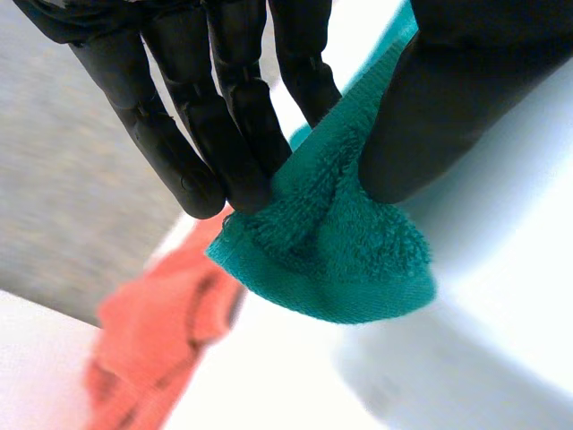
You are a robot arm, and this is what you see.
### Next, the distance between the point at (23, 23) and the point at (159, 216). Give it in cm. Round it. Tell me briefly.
I'd say 38 cm.

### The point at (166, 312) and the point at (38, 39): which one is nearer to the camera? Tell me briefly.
Closer: the point at (166, 312)

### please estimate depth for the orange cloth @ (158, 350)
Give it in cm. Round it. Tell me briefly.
About 37 cm from the camera.

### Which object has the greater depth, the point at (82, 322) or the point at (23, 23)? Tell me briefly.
It would be the point at (82, 322).

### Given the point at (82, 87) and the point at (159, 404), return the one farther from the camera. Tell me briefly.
The point at (82, 87) is more distant.

